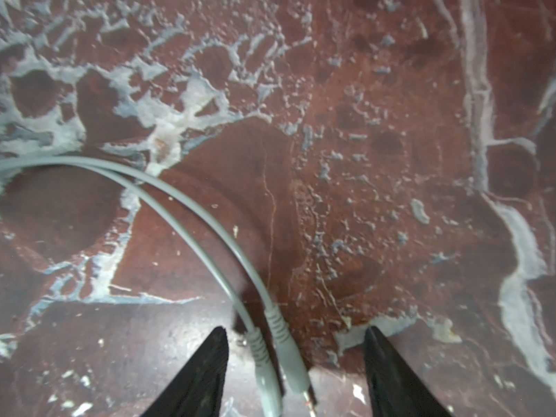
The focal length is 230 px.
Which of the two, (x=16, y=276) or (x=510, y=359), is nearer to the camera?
(x=510, y=359)

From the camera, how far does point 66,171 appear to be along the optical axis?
116 mm

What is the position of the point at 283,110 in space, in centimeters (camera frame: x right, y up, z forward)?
(0.2, 3.8, 9.6)

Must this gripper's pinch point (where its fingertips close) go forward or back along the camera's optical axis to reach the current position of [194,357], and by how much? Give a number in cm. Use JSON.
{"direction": "back", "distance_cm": 1.7}

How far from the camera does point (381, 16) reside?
86 millimetres

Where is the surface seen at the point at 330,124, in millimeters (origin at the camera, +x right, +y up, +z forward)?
(22, 32, 93)

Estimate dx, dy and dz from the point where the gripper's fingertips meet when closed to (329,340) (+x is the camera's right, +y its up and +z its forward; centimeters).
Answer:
(1.7, -0.4, 0.4)

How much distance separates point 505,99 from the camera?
0.08m

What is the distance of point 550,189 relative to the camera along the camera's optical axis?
0.08m

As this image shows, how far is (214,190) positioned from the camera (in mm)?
104

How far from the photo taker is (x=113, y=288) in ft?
0.38

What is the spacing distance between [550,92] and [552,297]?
0.07 meters

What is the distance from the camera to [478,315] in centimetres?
8.8

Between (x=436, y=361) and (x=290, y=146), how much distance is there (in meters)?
0.10

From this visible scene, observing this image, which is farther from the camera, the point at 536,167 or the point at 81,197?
the point at 81,197

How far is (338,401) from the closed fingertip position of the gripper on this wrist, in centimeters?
3.6

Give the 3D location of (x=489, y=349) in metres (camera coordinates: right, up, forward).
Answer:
(0.084, -0.052, 0.088)

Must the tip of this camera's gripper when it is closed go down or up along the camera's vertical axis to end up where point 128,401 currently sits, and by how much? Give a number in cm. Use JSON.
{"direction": "down", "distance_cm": 3.8}

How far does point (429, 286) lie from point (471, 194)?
0.04 metres

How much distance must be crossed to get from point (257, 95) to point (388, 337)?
10.8 cm

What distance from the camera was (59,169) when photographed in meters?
0.12

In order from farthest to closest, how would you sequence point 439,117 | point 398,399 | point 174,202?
point 174,202, point 439,117, point 398,399

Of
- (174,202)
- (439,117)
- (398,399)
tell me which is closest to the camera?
(398,399)

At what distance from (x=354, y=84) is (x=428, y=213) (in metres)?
0.06

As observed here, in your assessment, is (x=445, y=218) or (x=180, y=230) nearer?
(x=445, y=218)

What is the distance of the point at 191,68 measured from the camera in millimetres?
101
